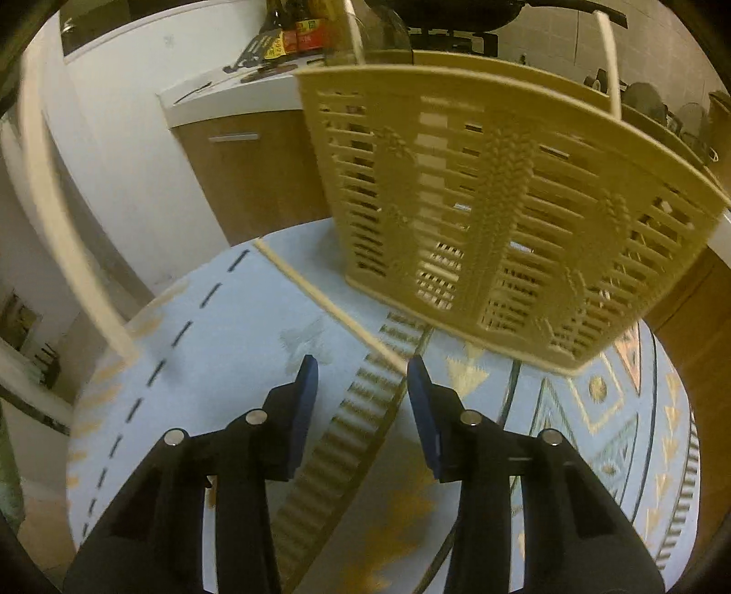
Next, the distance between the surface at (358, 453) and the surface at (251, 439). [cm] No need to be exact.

7

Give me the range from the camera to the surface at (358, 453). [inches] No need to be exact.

5

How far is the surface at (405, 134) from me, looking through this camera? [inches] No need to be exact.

3

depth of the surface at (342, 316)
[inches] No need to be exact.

7

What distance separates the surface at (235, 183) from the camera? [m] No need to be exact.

0.48

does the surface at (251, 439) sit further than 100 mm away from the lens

no

